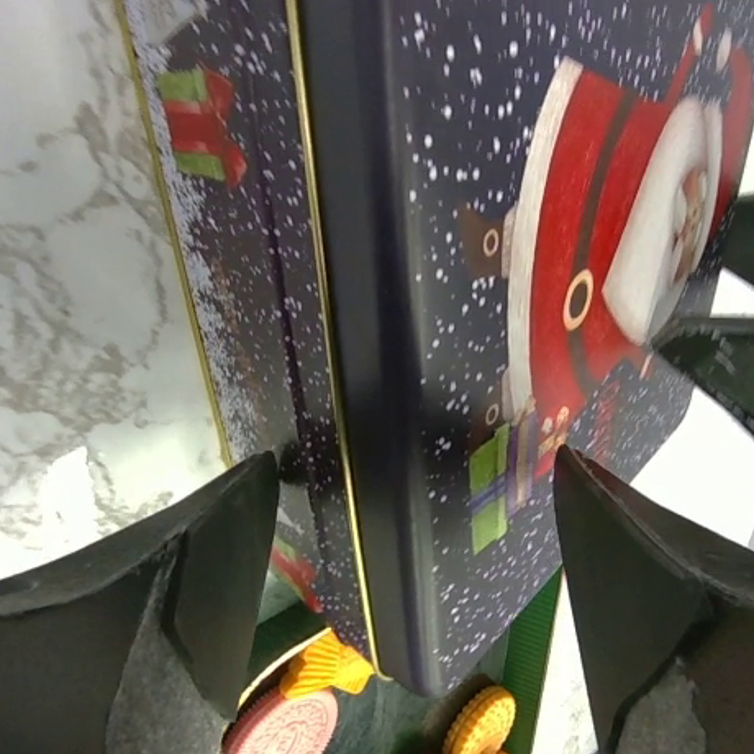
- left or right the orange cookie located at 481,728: Right
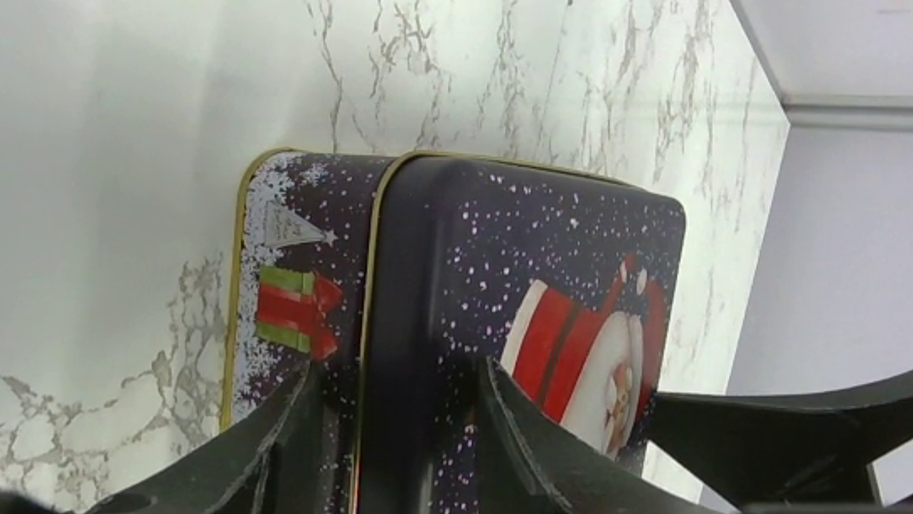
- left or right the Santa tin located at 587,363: Right
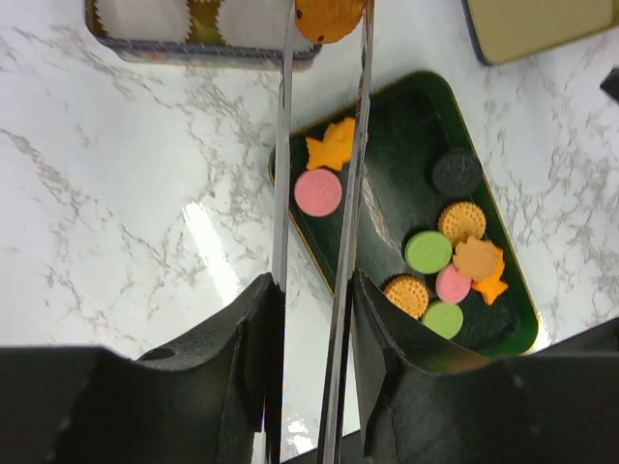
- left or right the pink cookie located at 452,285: Right
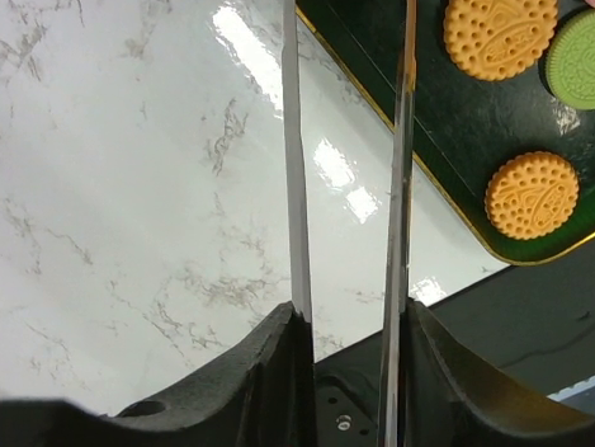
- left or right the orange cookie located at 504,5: Right
